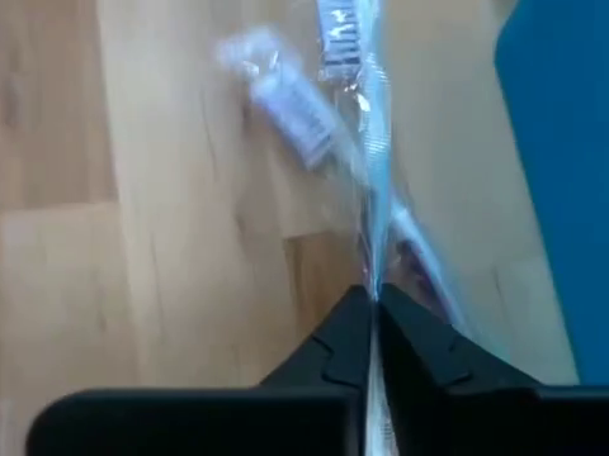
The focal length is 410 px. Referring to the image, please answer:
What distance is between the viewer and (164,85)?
130mm

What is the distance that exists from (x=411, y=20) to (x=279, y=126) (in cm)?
6.7

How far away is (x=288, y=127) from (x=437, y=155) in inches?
2.03

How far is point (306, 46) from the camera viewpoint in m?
0.140

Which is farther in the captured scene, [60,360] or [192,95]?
[192,95]

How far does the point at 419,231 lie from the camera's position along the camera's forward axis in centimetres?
13.2

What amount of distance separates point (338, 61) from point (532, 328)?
111mm

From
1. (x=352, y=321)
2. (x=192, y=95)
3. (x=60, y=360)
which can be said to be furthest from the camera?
(x=192, y=95)

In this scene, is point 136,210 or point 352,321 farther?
point 136,210

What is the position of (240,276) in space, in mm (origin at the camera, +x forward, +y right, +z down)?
(121, -18, 14)

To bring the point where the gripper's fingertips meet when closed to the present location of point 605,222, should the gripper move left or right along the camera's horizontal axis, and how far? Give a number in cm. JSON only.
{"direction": "right", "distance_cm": 6.3}

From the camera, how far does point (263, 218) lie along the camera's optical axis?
126 millimetres

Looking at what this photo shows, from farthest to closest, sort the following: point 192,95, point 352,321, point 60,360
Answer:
point 192,95, point 60,360, point 352,321

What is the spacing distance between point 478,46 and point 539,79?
0.036 metres

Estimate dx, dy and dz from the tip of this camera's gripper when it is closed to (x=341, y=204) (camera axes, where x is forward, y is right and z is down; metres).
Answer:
(0.022, -0.007, -0.026)

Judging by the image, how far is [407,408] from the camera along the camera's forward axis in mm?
73

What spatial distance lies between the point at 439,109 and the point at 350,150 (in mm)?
38

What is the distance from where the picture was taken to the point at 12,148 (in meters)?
0.120

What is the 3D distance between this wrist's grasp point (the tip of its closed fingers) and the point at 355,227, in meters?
0.029

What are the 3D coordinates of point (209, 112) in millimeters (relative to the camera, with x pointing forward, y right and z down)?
(130, -29, -36)

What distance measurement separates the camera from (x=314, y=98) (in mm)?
135

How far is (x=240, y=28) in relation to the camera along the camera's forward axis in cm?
13.8

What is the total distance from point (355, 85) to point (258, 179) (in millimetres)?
47

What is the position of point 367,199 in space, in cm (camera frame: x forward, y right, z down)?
(13.1, 2.0, -0.9)

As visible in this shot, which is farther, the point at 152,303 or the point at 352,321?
the point at 152,303

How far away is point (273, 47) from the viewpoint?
0.138 m

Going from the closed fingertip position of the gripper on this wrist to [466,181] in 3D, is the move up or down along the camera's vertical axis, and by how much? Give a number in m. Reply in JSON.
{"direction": "up", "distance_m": 0.035}
